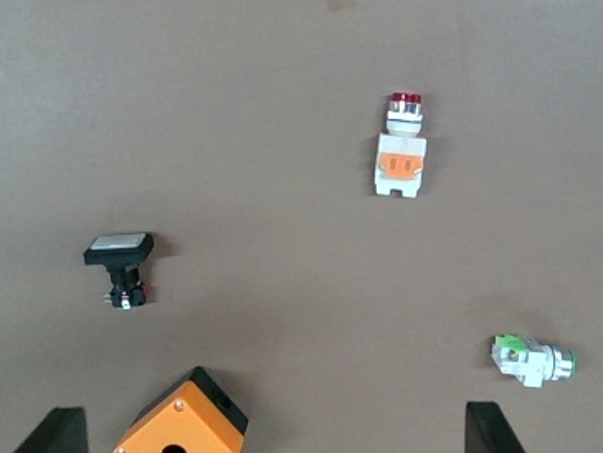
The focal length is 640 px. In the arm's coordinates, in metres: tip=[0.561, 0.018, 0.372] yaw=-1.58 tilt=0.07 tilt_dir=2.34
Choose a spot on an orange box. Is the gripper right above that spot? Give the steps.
Orange box: pixel (180, 443)
Spot straight below the gripper: (332, 188)
Gap right in the image ≈ -0.120 m
Gap up in the image ≈ -0.192 m
Image right, in the arm's axes = (cos(yaw), sin(yaw)) = (cos(-1.58), sin(-1.58)) = (-0.009, -1.000)
Image up, in the arm's axes = (-sin(yaw), cos(yaw)) = (1.000, -0.009)
Move = gap right × image right + gap up × image up = -0.120 × (-0.009, -1.000) + (-0.192) × (1.000, -0.009) = (-0.191, 0.122) m
Goal = tip + move = (0.561, 0.018) + (-0.191, 0.122) = (0.370, 0.140) m
Length of the move = √((-0.191)² + 0.122²) = 0.227 m
Lined up (within 0.02 m)? 0.227 ≥ 0.02, so no
